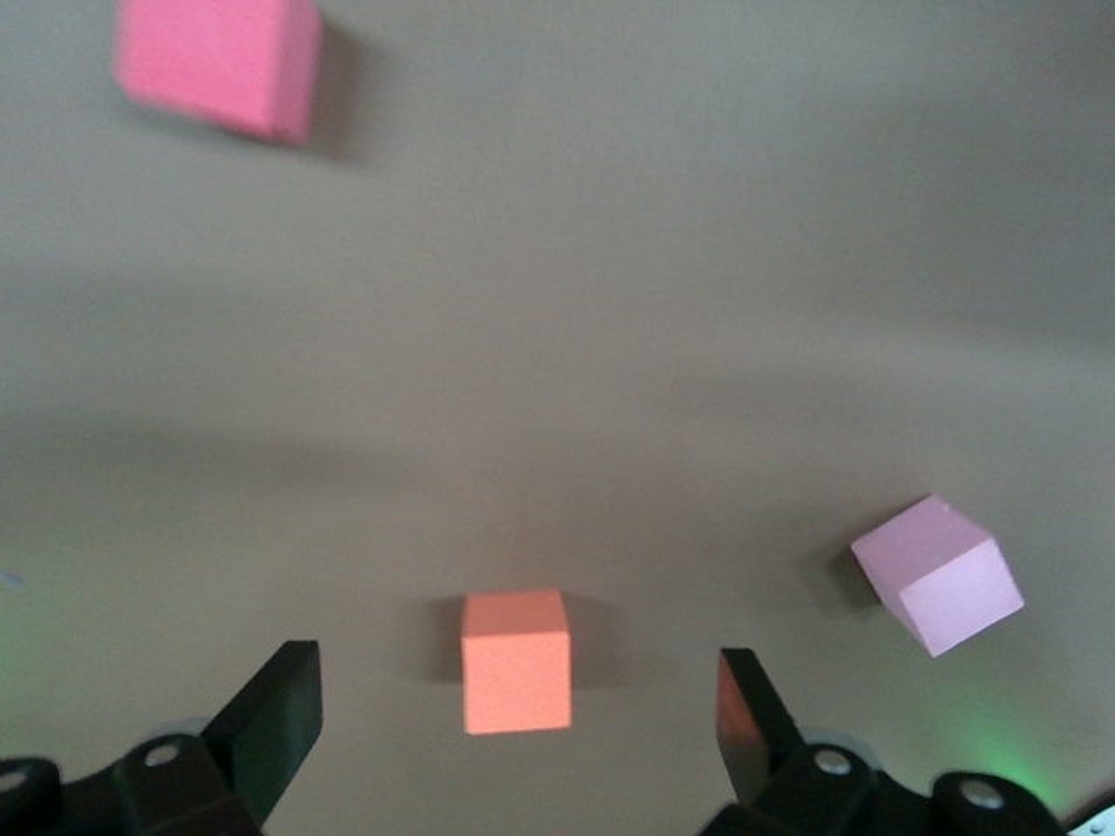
object width the orange block at pixel <516, 662>: 6 centimeters
